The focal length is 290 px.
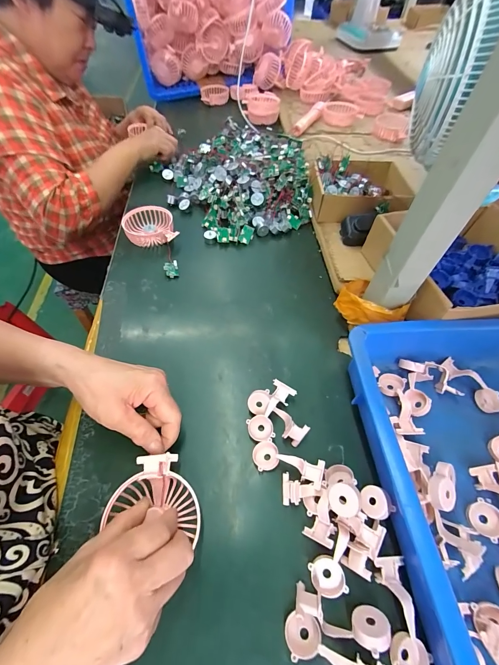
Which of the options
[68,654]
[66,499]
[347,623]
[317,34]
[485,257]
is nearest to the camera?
[68,654]

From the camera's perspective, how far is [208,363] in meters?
0.39

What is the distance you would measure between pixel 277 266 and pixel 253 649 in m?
0.47

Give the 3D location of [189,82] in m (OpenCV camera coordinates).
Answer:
(-0.198, -0.814, 0.965)

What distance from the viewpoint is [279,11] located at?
2.728 feet

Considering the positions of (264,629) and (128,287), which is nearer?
(264,629)

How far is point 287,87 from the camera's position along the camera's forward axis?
2.994 feet

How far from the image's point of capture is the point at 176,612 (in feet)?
0.83

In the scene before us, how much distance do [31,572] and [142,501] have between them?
9.8cm

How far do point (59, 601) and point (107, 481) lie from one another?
12.6cm

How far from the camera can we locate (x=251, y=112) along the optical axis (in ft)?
2.75

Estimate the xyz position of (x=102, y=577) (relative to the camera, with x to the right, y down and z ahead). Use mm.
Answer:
(-99, 165, 192)

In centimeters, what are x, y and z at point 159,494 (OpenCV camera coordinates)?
(-9.3, 16.7, 29.7)

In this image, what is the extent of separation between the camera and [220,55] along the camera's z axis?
3.045ft

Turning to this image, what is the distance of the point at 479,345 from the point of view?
0.38 m

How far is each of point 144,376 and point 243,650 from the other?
0.25 meters

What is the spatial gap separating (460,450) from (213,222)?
508mm

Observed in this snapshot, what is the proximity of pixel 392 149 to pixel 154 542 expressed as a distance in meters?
0.87

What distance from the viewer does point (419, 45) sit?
3.980ft

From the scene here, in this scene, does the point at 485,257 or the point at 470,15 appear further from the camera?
the point at 485,257

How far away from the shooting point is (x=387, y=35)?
1127mm

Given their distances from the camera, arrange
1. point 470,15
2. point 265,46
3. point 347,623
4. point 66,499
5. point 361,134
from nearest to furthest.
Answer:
point 347,623 < point 66,499 < point 470,15 < point 361,134 < point 265,46

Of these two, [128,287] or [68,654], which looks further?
[128,287]
